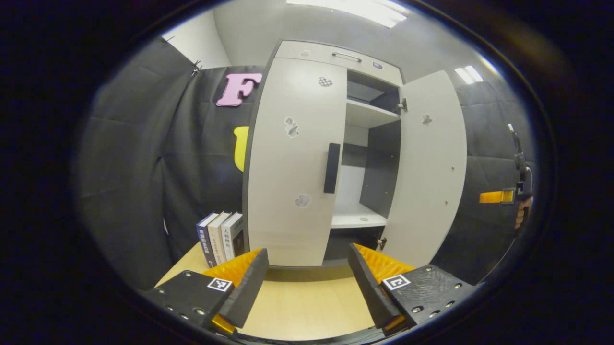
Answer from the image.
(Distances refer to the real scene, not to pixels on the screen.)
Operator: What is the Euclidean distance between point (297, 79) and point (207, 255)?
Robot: My estimate is 82.8 cm.
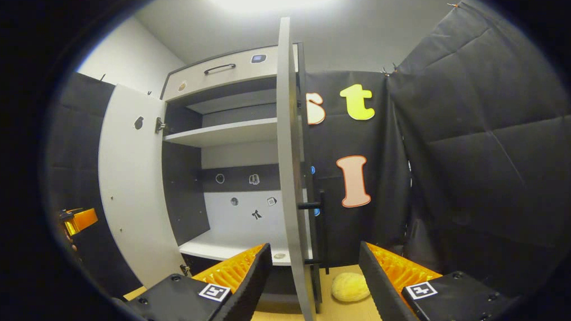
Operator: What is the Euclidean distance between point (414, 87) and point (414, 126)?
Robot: My estimate is 23.7 cm.
